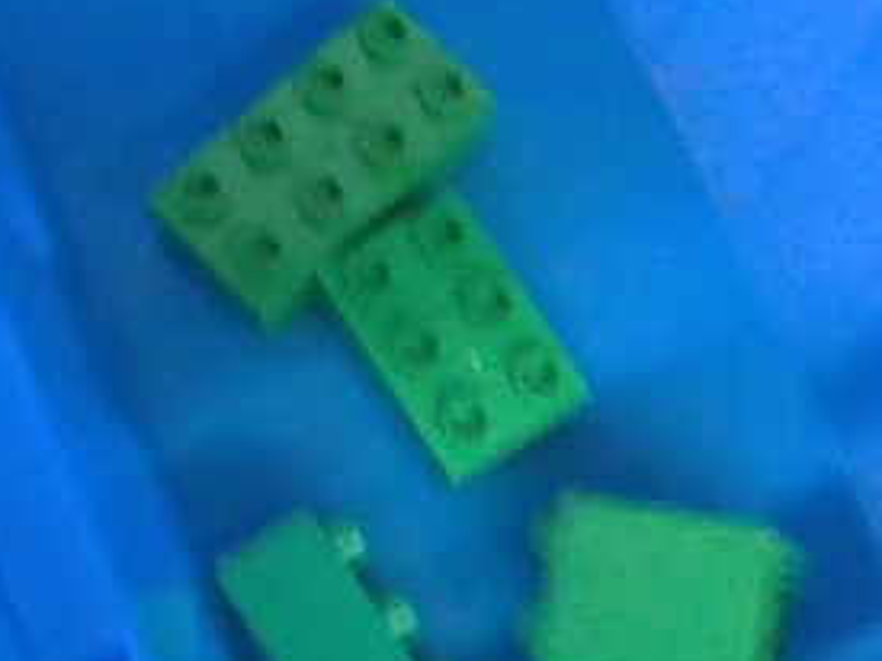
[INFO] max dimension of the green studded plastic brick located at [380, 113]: 6 centimetres
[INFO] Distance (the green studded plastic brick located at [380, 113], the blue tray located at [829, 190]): 9 centimetres
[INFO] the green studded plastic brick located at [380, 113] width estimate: 3 centimetres
